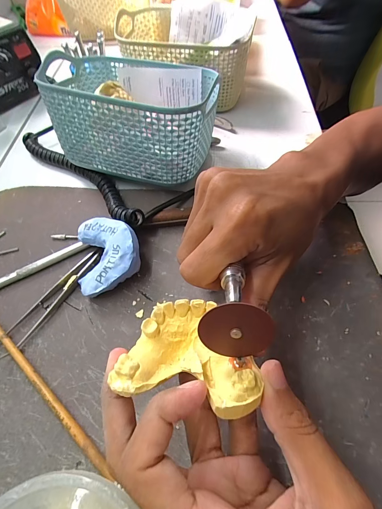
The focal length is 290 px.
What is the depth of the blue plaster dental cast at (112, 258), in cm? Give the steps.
Endpoints: (95, 217), (94, 297)
Physical span ≈ 6.8 cm
Span in the image = √((95 − 94)² + (297 − 217)²) = 80 px
Distance = focal length × physical span ÷ span in the image = 290 × 6.8 ÷ 80 = 24.6 cm
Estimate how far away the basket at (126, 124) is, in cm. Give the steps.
Endpoints: (35, 83), (216, 107)
Physical span ≈ 19.5 cm
Span in the image = √((216 − 35)² + (107 − 83)²) = 183 px
Distance = focal length × physical span ÷ span in the image = 290 × 19.5 ÷ 183 = 30.9 cm
